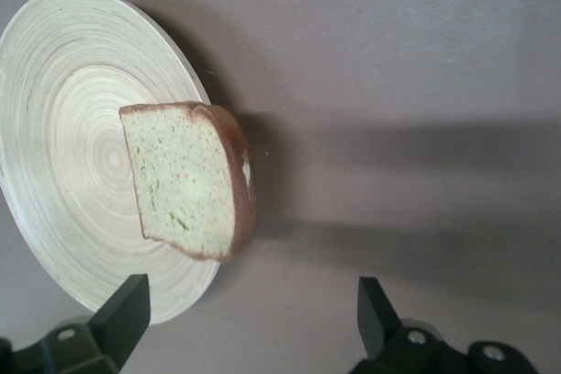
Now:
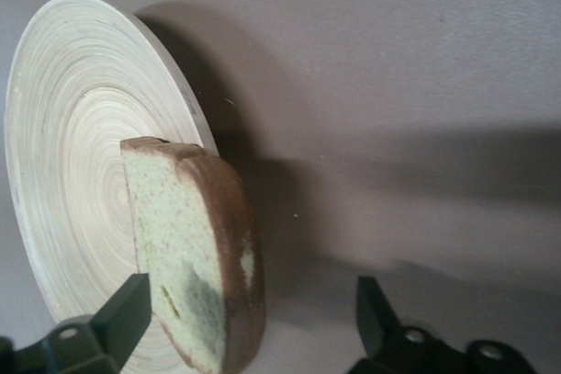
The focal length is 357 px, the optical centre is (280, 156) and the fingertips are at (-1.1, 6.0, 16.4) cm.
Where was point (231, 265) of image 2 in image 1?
[237, 170]
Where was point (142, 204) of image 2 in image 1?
[148, 153]
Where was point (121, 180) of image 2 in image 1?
[113, 144]
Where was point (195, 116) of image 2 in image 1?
[194, 80]
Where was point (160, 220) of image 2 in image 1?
[170, 159]
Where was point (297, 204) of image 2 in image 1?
[268, 145]
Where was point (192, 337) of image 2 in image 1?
[204, 236]
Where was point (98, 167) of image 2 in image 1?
[88, 136]
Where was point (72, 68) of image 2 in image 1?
[61, 49]
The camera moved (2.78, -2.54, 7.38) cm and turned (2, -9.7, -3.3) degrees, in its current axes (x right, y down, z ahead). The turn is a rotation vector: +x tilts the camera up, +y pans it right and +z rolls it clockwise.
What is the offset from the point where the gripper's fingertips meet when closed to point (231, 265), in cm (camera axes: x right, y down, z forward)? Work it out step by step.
In image 1: (237, 170)
Lens distortion: small
Without the rotation = (237, 170) rotated by (-2, 9.7, 3.3) degrees = (297, 182)
Disparity in y = 182 - 265 = -83 px
Pixels from centre = 182 - 156 = 26 px
Depth = (focal length × move down - pixels from centre × move ahead) / disparity = (357 × (-2.54) - 26 × 7.38) / (-83) = (-906.78 - 191.88) / (-83) = -1098.66 / (-83) = 13.2 cm
Right of the camera = (x - centre x) × depth / focal length = (231 - 280) × 13.2 / 357 = -1.8 cm
Down from the camera = (y - centre y) × depth / focal length = (265 - 156) × 13.2 / 357 = 4.0 cm
Offset = (right, down, depth) - fingertips = (-1.8, 4.0, 13.2) - (-1.1, 6.0, 16.4) = (-0.7, -2.0, -3.2) cm
Between the fingers? no
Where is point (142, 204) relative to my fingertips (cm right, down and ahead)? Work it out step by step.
In image 1: (148, 153)
Lens distortion: small
Without the rotation = (148, 153) rotated by (-2, 9.7, 3.3) degrees = (213, 160)
Disparity in x = 213 - 142 = 71 px
Pixels from centre = 213 - 280 = -67 px
Depth = (focal length × move right - pixels from centre × move ahead) / disparity = (357 × 2.78 - (-67) × 7.38) / 71 = (992.46 - (-494.46)) / 71 = 1486.92 / 71 = 20.9 cm
Right of the camera = (x - centre x) × depth / focal length = (142 - 280) × 20.9 / 357 = -8.1 cm
Down from the camera = (y - centre y) × depth / focal length = (204 - 156) × 20.9 / 357 = 2.8 cm
Offset = (right, down, depth) - fingertips = (-8.1, 2.8, 20.9) - (-1.1, 6.0, 16.4) = (-7.0, -3.2, 4.5) cm
Between the fingers? no
